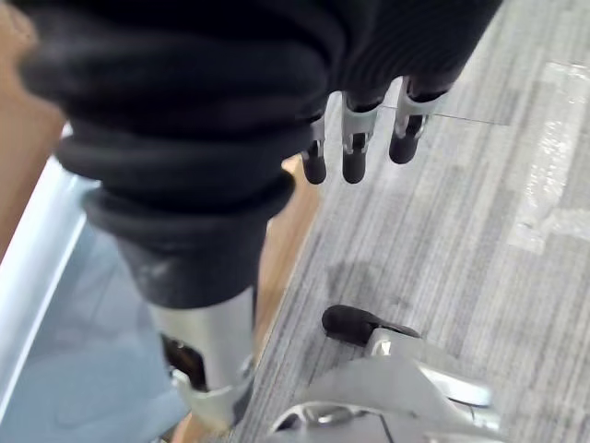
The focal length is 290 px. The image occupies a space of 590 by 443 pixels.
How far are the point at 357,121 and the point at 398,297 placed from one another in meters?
0.517

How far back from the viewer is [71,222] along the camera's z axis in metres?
0.164

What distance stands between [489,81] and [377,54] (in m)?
0.777

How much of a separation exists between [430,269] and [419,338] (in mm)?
135

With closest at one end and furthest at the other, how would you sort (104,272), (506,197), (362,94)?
(362,94)
(104,272)
(506,197)

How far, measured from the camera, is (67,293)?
187mm

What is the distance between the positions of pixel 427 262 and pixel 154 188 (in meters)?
0.622

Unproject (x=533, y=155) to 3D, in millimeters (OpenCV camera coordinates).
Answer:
(510, -162, 589)

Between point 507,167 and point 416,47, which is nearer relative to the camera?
point 416,47

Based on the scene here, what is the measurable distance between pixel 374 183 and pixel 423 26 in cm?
60.9

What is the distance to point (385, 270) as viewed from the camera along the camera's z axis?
1.983 feet

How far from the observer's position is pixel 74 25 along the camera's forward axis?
5.5cm

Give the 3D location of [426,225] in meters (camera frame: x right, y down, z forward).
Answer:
(0.302, -0.021, 0.607)

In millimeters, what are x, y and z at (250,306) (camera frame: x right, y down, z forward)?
(-10, 23, 94)

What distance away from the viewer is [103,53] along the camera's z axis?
0.055m

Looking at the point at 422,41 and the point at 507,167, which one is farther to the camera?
the point at 507,167

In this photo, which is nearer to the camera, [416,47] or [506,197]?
[416,47]

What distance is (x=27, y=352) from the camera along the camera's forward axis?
181 millimetres

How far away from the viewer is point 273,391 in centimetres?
60.4

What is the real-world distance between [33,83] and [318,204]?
628 mm

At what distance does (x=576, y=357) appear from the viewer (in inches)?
19.75

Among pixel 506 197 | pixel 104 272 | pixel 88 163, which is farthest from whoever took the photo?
pixel 506 197

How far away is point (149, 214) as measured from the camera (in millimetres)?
66
